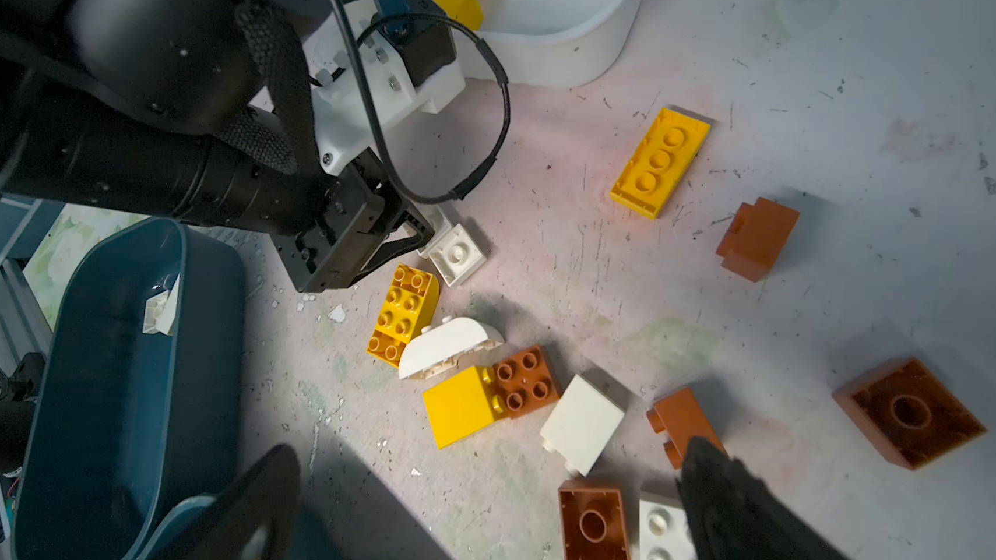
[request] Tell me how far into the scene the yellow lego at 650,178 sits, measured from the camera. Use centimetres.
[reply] About 25 centimetres.
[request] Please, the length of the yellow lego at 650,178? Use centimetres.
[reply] About 7 centimetres.
